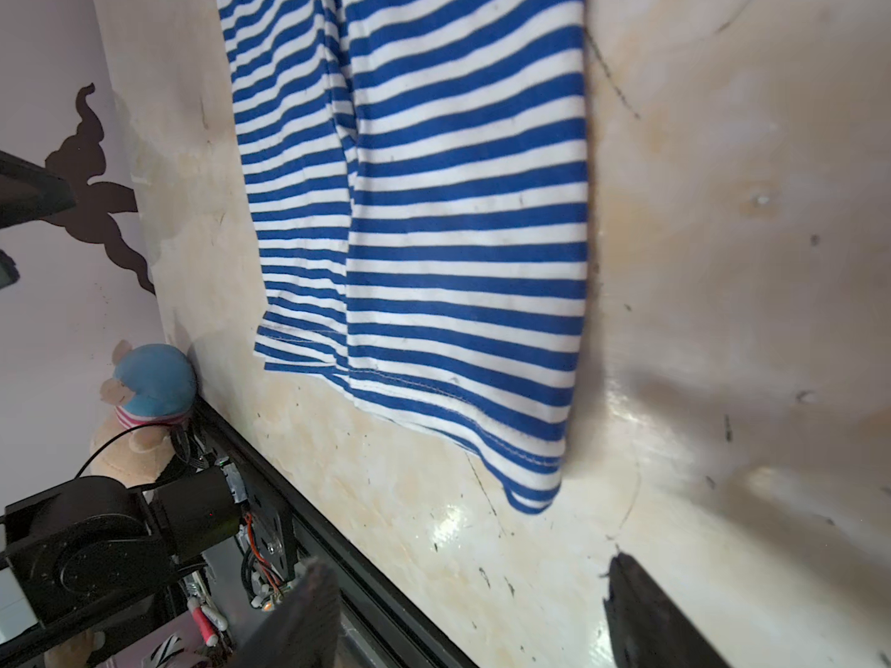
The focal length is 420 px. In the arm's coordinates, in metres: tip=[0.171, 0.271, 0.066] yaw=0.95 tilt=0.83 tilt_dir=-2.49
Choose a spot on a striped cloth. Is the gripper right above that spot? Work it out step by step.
Striped cloth: pixel (410, 90)
Going straight down, the gripper lands at: (593, 481)
Error right in the image ≈ -0.069 m
Error up in the image ≈ 0.114 m
Image right, in the arm's axes = (cos(yaw), sin(yaw)) = (cos(0.95), sin(0.95)) = (0.582, 0.813)
Image up, in the arm's axes = (-sin(yaw), cos(yaw)) = (-0.813, 0.582)
Move = error right * image right + error up * image up = -0.069 * (0.582, 0.813) + 0.114 * (-0.813, 0.582) = (-0.133, 0.010) m
Goal = tip + move = (0.171, 0.271) + (-0.133, 0.010) = (0.038, 0.281) m
Distance to move = sqrt((-0.133)^2 + 0.010^2) = 0.133 m
Lined up (within 0.02 m)? 0.133 >= 0.02, so no
